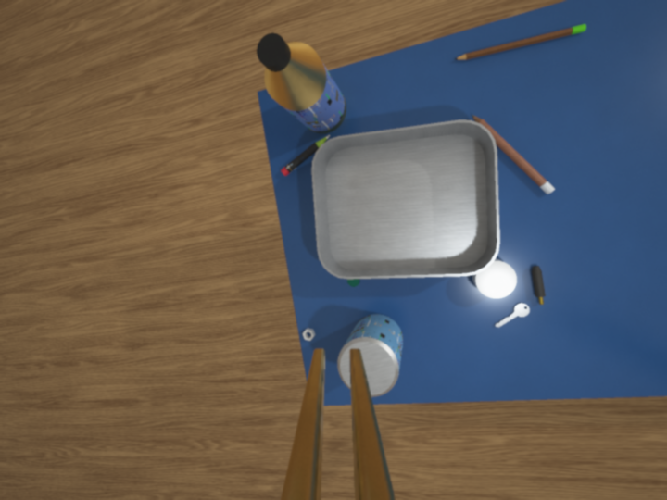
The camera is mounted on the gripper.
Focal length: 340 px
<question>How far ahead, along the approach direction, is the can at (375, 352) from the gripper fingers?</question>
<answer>Close to 181 mm.</answer>
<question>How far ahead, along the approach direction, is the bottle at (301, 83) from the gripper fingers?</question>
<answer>Close to 275 mm.</answer>
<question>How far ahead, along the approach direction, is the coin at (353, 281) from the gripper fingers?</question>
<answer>Close to 312 mm.</answer>
